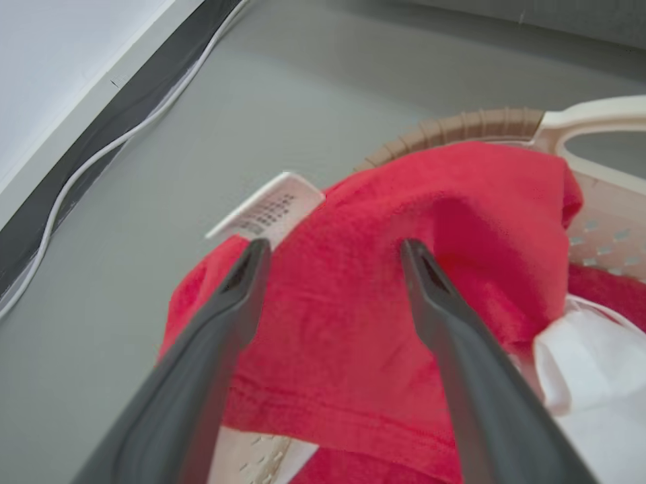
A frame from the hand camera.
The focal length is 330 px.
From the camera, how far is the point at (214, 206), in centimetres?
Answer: 30.7 cm
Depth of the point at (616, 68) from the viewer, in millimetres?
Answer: 268 mm
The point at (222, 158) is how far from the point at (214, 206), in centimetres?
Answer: 5.5 cm
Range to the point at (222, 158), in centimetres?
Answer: 32.8 cm
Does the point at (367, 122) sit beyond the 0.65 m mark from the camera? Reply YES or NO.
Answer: NO
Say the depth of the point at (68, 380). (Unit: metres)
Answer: 0.268 m
